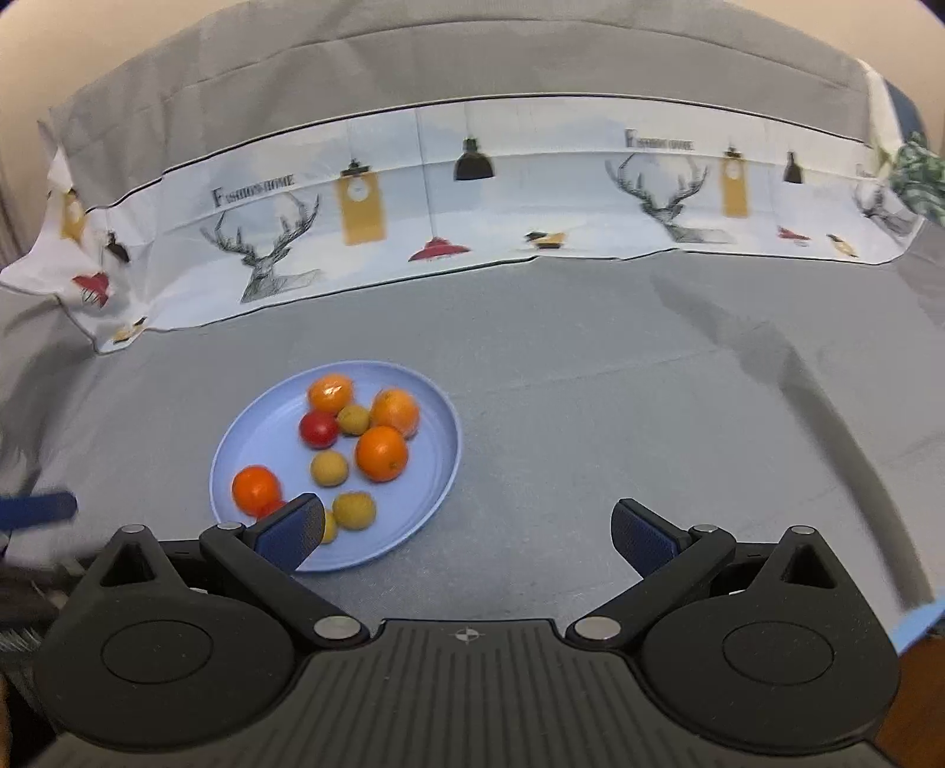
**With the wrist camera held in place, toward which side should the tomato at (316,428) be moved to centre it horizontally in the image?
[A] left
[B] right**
[B] right

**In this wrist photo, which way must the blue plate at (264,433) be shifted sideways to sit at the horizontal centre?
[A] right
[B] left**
[A] right

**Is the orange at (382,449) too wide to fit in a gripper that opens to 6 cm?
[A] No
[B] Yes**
[A] No

